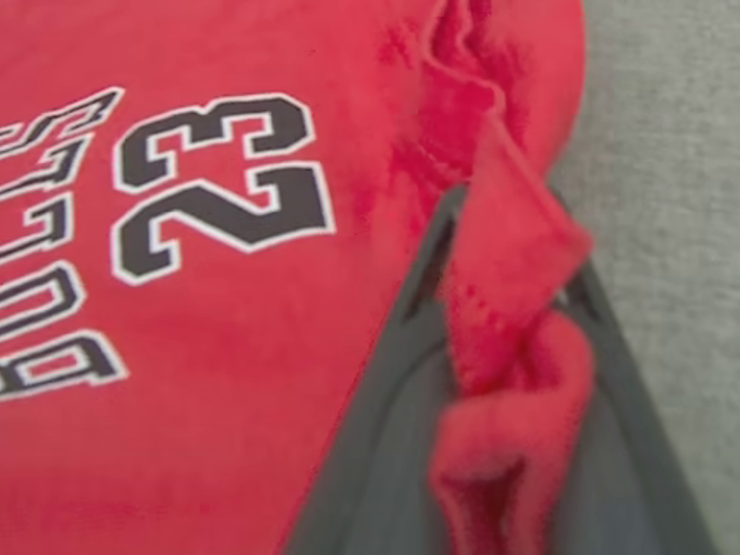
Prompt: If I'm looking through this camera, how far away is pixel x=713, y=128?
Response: 0.121 metres

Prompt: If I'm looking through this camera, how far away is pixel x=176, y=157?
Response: 0.126 metres

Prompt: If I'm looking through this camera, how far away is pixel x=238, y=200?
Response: 0.121 metres

